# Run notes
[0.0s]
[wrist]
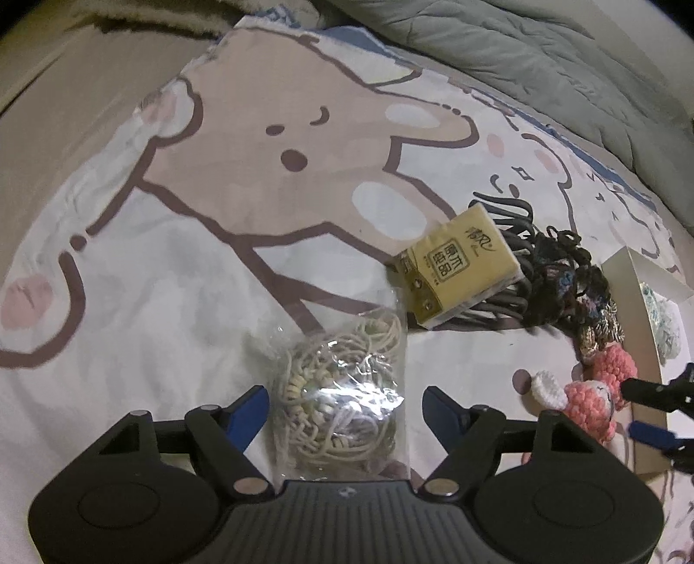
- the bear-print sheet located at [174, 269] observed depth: 18.8 centimetres
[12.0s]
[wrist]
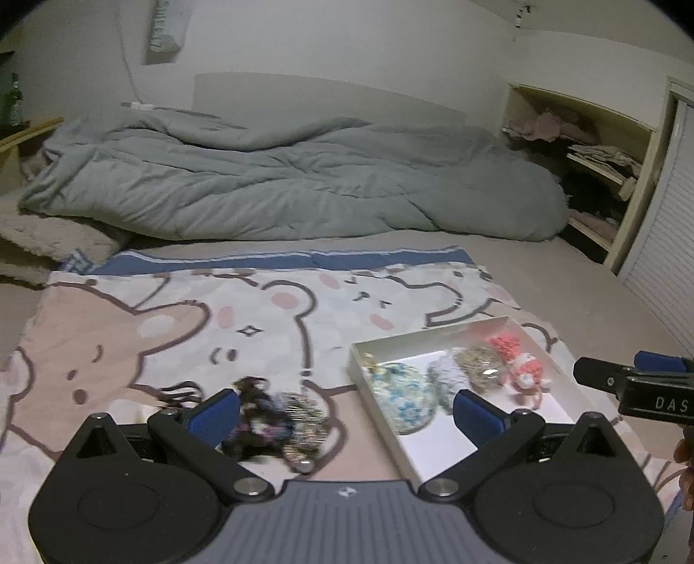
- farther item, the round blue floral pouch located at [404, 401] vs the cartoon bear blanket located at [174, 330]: the cartoon bear blanket
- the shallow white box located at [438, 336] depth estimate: 49.6 centimetres
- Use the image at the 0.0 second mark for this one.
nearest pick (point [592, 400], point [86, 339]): point [86, 339]
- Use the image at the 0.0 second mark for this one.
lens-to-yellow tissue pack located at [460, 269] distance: 19.2 centimetres
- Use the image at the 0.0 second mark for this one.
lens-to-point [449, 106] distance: 34.7 centimetres
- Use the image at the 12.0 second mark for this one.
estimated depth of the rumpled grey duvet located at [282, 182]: 77.7 centimetres
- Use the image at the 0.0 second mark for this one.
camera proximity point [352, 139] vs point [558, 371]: point [558, 371]
